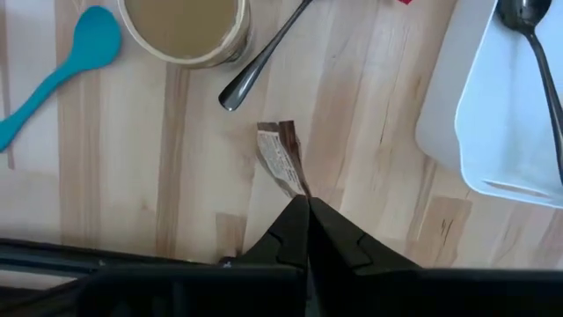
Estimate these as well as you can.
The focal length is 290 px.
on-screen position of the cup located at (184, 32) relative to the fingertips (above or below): above
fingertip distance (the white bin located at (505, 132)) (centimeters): 25
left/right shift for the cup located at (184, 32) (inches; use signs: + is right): -2
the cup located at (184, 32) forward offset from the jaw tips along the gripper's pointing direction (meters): 0.05
